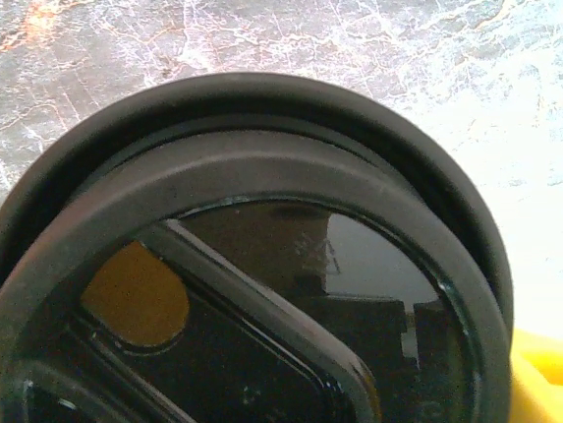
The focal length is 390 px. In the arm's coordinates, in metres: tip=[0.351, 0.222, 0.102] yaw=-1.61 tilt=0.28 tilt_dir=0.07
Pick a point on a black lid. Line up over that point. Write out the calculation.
Black lid: pixel (249, 246)
Going straight down, the gripper lands at: (254, 328)
Gap right in the image: about 0.000 m
Gap up in the image: about 0.028 m
Image right, in the arm's axes = (cos(yaw), sin(yaw)) = (cos(-1.61), sin(-1.61)) = (-0.039, -0.999)
Image up, in the arm's axes = (-sin(yaw), cos(yaw)) = (0.999, -0.039)
Move = gap right * image right + gap up * image up = 0.000 * (-0.039, -0.999) + 0.028 * (0.999, -0.039) = (0.028, -0.001) m
New position = tip + move = (0.351, 0.222) + (0.028, -0.001) = (0.379, 0.221) m
Distance to move = sqrt(0.028^2 + (-0.001)^2) = 0.028 m
Lined up to begin with (within 0.02 m)? 0.028 >= 0.02, so no
